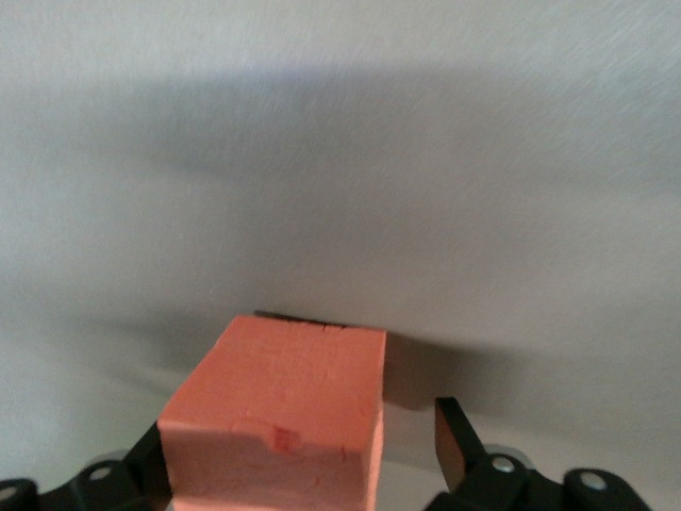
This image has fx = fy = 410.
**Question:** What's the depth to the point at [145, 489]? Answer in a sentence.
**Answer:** Its depth is about 4.4 inches.

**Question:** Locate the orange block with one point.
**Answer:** [279, 417]

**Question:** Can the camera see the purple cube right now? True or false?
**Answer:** false

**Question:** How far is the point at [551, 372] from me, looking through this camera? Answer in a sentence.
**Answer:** The point at [551, 372] sits about 5.6 inches away.

